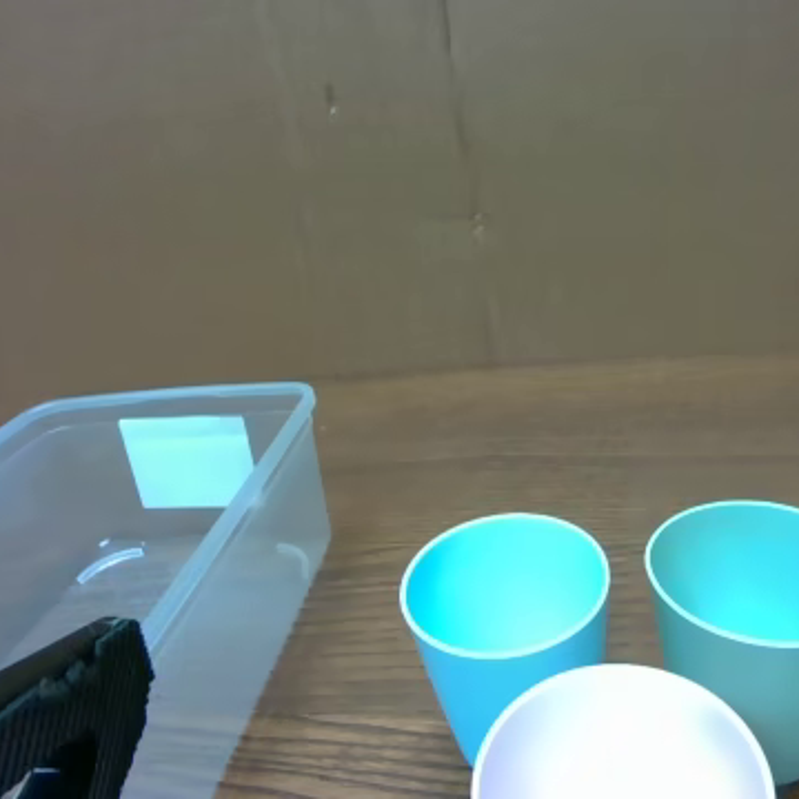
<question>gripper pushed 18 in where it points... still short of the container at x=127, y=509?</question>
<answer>No.</answer>
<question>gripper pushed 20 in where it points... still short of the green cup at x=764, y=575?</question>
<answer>No.</answer>
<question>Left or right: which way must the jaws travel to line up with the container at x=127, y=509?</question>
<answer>Left.</answer>
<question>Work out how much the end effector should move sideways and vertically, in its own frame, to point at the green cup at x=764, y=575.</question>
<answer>Right: 4.5 in and down: 4.6 in.</answer>
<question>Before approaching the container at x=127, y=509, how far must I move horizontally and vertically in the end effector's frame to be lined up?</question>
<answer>Left: 8.9 in and down: 7.2 in.</answer>
